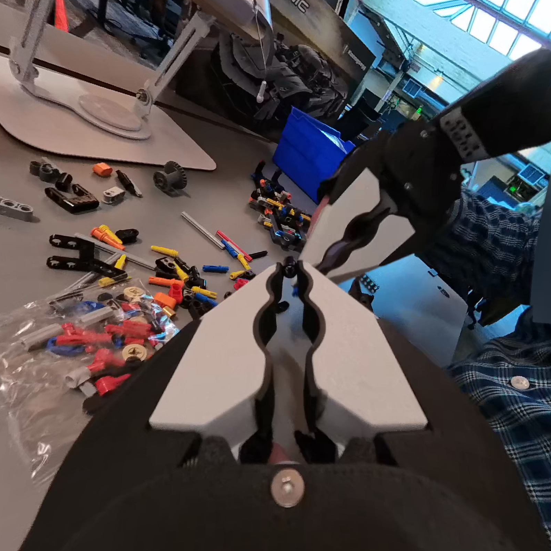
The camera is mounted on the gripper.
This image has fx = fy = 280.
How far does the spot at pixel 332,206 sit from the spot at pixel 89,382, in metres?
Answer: 0.180 m.
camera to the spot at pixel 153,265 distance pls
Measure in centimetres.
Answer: 22.0 cm.
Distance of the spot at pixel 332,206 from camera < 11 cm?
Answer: Nope.
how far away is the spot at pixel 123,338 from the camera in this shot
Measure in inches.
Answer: 6.5 in.
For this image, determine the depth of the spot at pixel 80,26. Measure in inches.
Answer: 120.1 in.
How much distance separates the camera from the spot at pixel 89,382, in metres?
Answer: 0.141 m.
